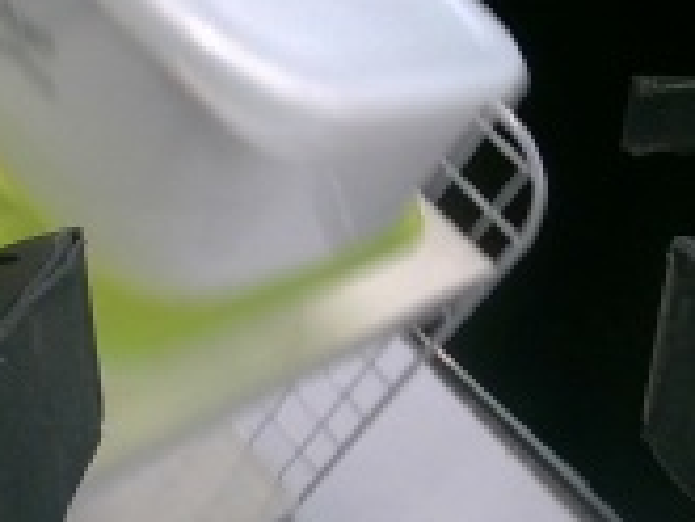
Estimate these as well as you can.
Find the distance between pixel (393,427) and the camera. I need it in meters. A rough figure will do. 0.61m
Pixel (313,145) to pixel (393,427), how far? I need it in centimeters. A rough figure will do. 45cm
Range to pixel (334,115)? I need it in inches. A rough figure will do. 7in
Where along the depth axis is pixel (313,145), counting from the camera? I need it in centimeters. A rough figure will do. 18cm
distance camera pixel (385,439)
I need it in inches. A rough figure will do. 23in
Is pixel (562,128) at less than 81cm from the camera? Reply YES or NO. NO
